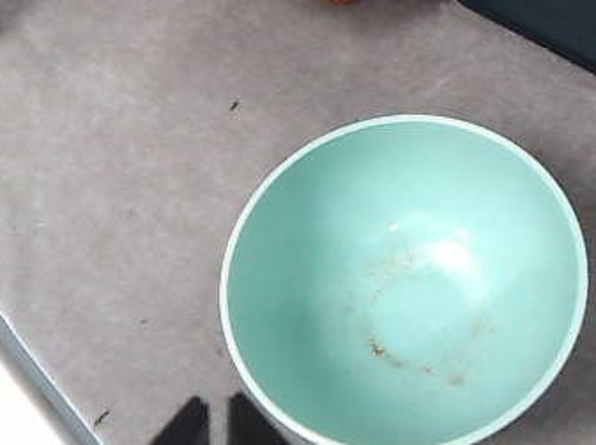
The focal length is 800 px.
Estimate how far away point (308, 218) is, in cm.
30.3
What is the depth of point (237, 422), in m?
0.11
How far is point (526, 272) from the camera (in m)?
0.28
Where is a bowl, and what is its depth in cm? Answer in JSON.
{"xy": [405, 278], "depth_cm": 31.6}
